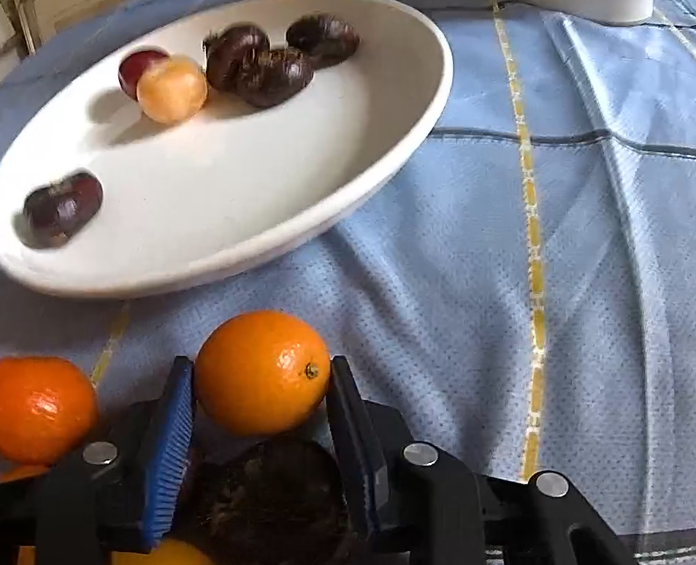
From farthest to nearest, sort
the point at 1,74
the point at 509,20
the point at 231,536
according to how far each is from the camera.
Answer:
the point at 1,74 → the point at 509,20 → the point at 231,536

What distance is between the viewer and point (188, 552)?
0.091 meters

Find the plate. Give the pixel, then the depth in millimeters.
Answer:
[332, 212], 132 millimeters

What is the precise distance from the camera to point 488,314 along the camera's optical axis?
14.4 centimetres

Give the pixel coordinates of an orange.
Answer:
(261, 371)

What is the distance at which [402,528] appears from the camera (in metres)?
0.070

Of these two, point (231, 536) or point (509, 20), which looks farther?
point (509, 20)

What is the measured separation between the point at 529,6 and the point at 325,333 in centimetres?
28.6

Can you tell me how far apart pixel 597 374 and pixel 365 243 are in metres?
0.095

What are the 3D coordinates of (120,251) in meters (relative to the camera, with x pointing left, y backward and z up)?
(0.099, -0.180, 0.013)

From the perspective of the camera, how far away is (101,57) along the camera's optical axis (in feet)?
1.247

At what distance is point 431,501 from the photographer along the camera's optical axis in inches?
2.84

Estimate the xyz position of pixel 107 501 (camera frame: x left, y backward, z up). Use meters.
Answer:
(0.040, -0.065, -0.040)

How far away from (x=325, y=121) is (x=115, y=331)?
0.137 metres

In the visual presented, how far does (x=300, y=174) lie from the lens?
0.190 metres

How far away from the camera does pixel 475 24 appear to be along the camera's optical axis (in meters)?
0.264

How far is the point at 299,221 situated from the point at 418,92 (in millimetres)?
93

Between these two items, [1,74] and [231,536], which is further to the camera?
[1,74]

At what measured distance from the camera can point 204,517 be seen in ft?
0.329
